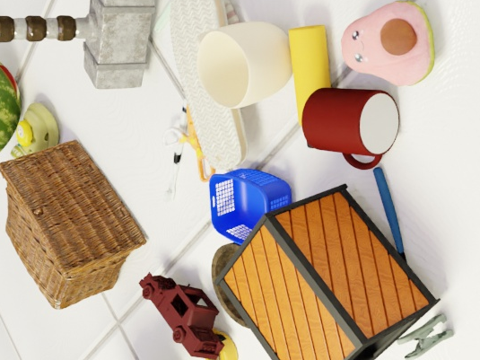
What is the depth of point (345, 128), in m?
0.898
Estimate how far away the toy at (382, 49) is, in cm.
87.9
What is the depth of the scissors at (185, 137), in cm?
120.2
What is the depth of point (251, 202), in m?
1.075
